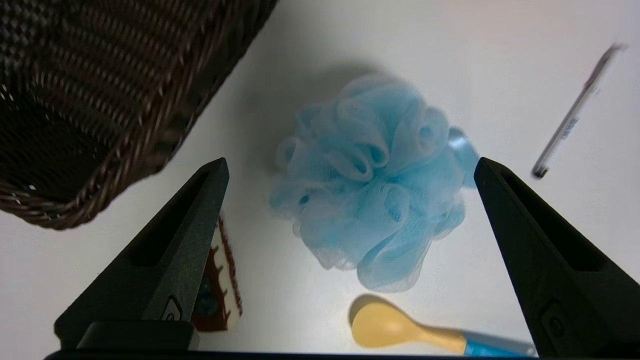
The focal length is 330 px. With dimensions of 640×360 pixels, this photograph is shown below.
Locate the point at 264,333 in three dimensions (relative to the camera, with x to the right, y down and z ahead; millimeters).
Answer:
(-52, 135, 293)

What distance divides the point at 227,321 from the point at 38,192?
152mm

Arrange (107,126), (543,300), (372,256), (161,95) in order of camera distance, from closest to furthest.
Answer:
1. (543,300)
2. (161,95)
3. (372,256)
4. (107,126)

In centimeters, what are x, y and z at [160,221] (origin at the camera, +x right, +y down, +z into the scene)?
(-4.5, 1.0, 9.1)

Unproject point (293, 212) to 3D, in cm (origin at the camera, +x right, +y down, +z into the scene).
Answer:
(-1.9, 1.9, 21.3)

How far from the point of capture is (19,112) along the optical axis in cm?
25.8

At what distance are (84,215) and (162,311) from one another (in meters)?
0.153

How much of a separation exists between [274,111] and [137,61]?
0.128m

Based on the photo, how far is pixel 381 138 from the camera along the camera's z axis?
18.9 cm

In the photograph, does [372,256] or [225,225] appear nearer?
[372,256]

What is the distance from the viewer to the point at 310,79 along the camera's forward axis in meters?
0.297

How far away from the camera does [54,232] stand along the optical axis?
28.4 centimetres

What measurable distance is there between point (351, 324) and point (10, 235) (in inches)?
12.20

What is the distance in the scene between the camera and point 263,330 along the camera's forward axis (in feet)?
0.962

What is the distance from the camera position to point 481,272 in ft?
0.996

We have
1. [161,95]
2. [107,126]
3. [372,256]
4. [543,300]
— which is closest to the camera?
[543,300]

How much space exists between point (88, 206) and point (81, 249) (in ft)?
0.438

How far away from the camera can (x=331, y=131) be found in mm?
196

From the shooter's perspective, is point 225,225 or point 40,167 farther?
point 225,225

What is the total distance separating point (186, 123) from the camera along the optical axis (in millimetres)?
245

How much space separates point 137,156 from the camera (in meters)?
0.187

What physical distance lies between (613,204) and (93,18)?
0.510 metres

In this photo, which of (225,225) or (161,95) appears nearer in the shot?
(161,95)
